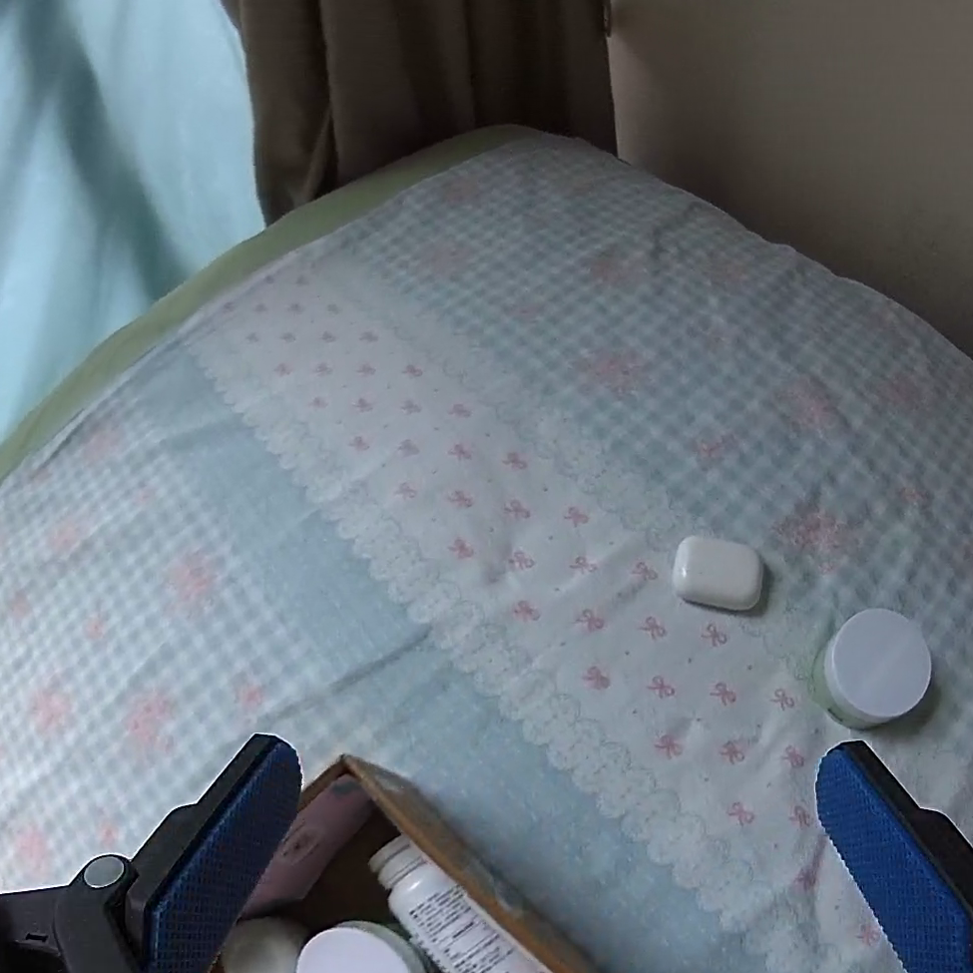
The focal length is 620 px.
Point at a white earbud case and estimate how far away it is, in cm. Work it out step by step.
Location: (719, 573)
Opposite edges: (672, 562), (764, 585)
Size in the image = sqrt((764 - 672)^2 + (585 - 562)^2) = 95 px
True size: about 6.2 cm
Depth = focal length * true size / size in the image = 620 * 6.2 / 95 = 40.5 cm
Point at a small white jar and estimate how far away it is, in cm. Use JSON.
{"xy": [264, 959], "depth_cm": 26.0}
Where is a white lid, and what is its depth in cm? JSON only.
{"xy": [876, 668], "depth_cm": 33.1}
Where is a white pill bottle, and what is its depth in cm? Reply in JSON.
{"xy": [457, 932], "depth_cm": 27.1}
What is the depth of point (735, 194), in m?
0.696
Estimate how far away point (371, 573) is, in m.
0.398
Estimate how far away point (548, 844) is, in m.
0.335
